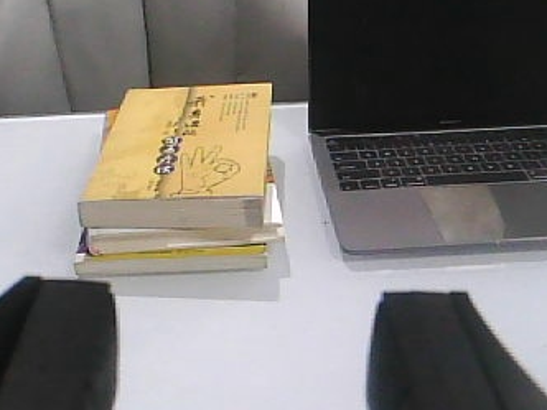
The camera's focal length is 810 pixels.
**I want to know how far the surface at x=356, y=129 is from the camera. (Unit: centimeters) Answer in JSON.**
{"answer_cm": 83.1}

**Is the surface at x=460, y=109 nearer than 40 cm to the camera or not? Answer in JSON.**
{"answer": false}

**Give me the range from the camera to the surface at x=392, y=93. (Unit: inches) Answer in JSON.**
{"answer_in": 32.3}

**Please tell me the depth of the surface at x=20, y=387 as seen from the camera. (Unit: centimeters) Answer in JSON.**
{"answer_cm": 8.9}

